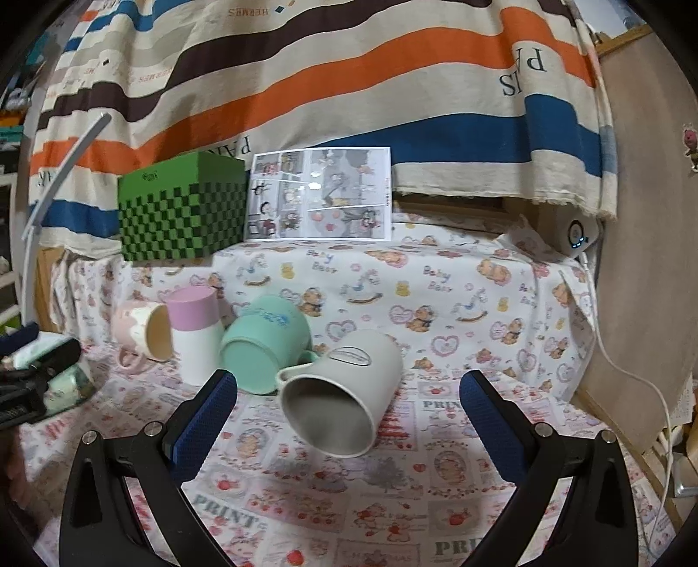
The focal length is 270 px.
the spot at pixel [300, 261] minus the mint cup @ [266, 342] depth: 5.2 centimeters
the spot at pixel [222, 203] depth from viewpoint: 31.9 centimeters
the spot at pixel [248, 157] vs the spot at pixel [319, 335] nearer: the spot at pixel [319, 335]
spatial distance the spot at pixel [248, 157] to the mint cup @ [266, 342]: 33.1 centimeters
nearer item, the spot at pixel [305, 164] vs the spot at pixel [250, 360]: the spot at pixel [250, 360]
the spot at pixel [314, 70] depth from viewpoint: 31.3 centimeters
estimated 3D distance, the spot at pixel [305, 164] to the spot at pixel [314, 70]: 16.7 centimeters
